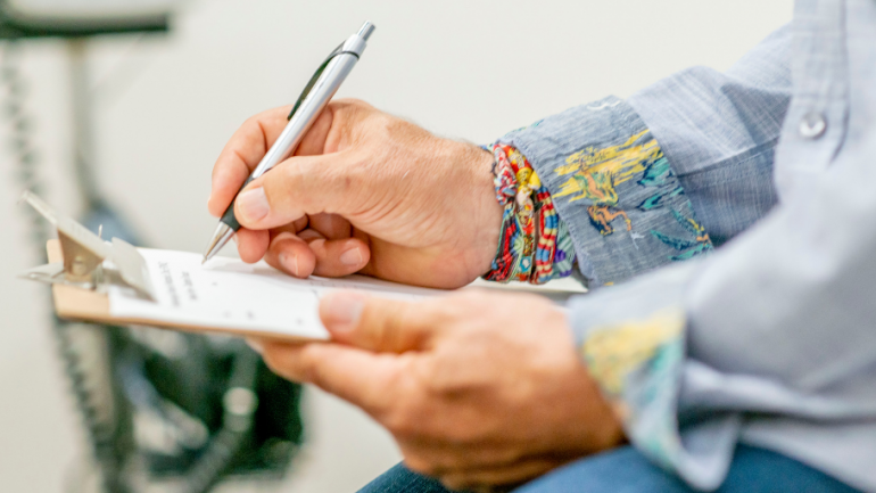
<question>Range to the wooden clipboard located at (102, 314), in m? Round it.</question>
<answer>Looks like 0.27 meters.</answer>
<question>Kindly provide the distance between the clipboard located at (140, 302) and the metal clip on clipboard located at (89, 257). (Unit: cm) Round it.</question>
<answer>Close to 4 centimeters.</answer>
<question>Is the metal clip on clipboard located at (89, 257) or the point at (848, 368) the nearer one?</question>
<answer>The point at (848, 368) is closer to the camera.</answer>
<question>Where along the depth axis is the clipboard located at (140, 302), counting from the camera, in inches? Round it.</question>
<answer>Maybe 11 inches.</answer>
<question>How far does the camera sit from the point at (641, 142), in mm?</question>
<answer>411 millimeters from the camera.</answer>
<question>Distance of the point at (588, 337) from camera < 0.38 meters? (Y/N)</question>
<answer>Y</answer>
